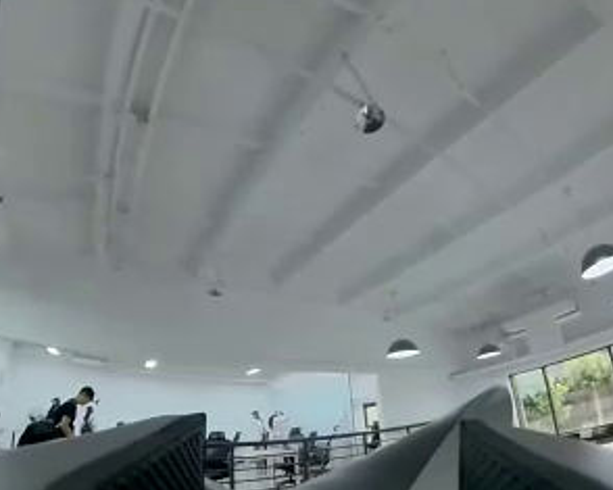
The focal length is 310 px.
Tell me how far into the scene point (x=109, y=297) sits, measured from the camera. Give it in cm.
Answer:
Around 461.0 cm
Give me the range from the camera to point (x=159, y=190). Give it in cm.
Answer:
Around 366.5 cm
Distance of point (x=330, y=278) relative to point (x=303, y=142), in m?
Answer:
Around 2.700 m
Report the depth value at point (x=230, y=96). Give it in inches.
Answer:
Around 109.6 in
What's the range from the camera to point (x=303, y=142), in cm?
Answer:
Around 327.8 cm
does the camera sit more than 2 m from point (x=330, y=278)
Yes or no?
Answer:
Yes
